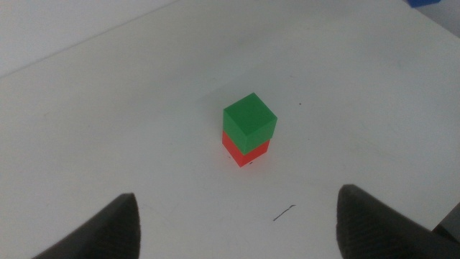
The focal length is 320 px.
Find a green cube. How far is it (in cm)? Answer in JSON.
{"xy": [249, 119], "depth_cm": 40.4}
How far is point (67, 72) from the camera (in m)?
0.575
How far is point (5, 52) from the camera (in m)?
0.539
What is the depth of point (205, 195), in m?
0.456
